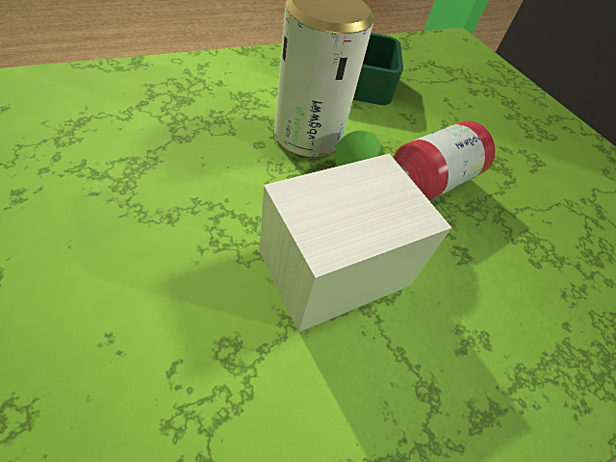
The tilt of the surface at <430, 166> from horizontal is 42°.
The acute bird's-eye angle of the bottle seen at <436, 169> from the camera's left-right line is 35°.
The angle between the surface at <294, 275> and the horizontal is 90°.
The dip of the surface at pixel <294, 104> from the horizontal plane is 90°.
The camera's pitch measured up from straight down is 38°.
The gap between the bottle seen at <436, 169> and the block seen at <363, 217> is 19 mm.
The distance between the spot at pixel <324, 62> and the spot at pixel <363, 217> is 128 mm.
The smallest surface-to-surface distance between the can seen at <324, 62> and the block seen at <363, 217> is 74 mm.
